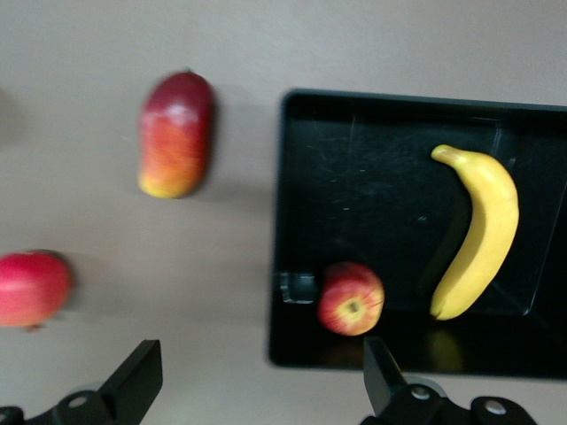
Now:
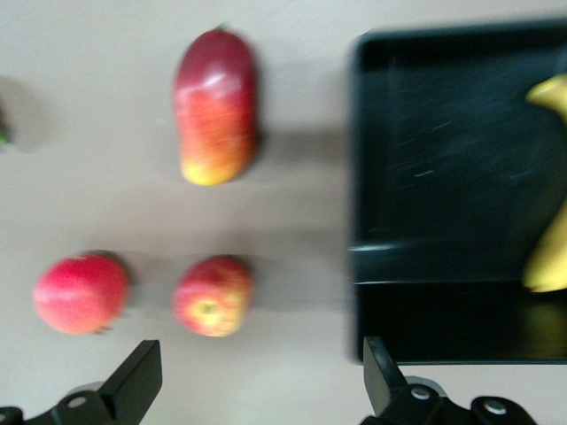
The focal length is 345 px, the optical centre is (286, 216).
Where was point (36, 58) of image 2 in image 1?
[21, 71]
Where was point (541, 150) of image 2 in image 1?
[439, 200]
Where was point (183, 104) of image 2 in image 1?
[147, 126]
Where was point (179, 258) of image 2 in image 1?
[124, 265]
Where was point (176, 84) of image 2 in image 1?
[143, 108]
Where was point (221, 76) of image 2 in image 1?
[183, 108]
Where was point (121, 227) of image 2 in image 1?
[73, 230]
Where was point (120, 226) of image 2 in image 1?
[72, 229]
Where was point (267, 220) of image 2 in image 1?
[210, 236]
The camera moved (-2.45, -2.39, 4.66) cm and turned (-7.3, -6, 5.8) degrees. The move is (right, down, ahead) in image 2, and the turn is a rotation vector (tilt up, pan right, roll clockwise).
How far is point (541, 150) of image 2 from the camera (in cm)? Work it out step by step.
Match in image 1: (439, 200)
Lens distortion: small
Without the rotation = (439, 200) rotated by (7.3, 6, -5.8) degrees = (483, 135)
Disparity in x = 483 − 541 = -58 px
Pixels from centre = 483 − 286 = 197 px
Depth = (focal length × move right − pixels from centre × move ahead) ÷ disparity = (345 × (-2.45) − 197 × 4.66) ÷ (-58) = (-845.25 − 918.02) ÷ (-58) = -1763.27 ÷ (-58) = 30.4 cm
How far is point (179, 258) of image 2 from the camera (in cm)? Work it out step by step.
Match in image 1: (124, 265)
Lens distortion: small
Without the rotation = (124, 265) rotated by (7.3, 6, -5.8) degrees = (171, 233)
Disparity in y = 233 − 258 = -25 px
Pixels from centre = 233 − 216 = 17 px
Depth = (focal length × move down − pixels from centre × move ahead) ÷ disparity = (345 × (-2.39) − 17 × 4.66) ÷ (-25) = (-824.55 − 79.22) ÷ (-25) = -903.77 ÷ (-25) = 36.2 cm
